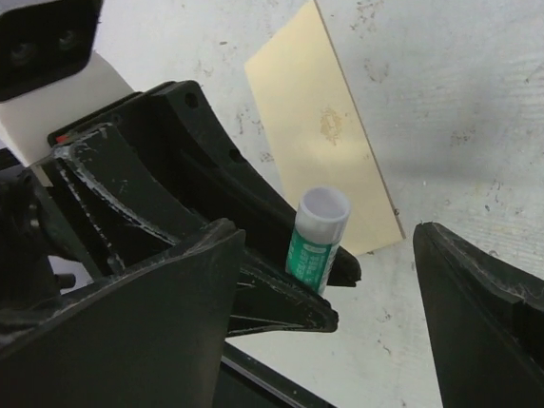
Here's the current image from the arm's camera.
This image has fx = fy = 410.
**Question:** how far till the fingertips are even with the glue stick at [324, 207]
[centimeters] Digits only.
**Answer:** 0.6

